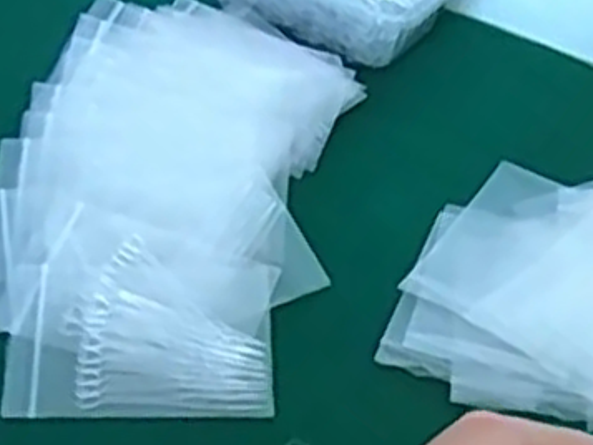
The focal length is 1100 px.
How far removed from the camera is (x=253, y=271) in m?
0.55

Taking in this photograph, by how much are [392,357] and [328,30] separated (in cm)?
25.7

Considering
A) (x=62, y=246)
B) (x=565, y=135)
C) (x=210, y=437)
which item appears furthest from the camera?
(x=565, y=135)

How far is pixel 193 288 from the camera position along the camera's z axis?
0.54 m

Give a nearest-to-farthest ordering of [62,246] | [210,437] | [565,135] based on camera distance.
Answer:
[210,437], [62,246], [565,135]

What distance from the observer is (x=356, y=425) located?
49.9 cm

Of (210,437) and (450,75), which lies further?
(450,75)

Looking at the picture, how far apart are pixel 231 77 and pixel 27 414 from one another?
0.23 metres

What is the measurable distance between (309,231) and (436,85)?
166mm

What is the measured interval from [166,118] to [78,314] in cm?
13.2

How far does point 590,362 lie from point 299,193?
0.18 meters

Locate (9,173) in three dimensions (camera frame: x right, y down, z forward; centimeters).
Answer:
(-14.6, -2.4, 57.0)

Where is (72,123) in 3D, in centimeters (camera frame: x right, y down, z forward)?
(-11.9, -5.2, 59.7)

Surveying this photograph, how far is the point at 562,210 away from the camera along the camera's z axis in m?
0.60

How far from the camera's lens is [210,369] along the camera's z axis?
1.682ft

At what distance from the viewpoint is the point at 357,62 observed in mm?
700

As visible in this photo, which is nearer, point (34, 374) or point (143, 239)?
point (34, 374)

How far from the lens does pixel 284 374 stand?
514mm

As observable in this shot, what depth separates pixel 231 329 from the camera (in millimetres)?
528

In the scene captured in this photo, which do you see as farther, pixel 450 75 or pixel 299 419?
pixel 450 75

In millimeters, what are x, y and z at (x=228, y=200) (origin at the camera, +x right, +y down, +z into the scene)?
(-35, -11, 574)

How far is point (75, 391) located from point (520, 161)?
29.9 centimetres

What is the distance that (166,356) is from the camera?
515 mm
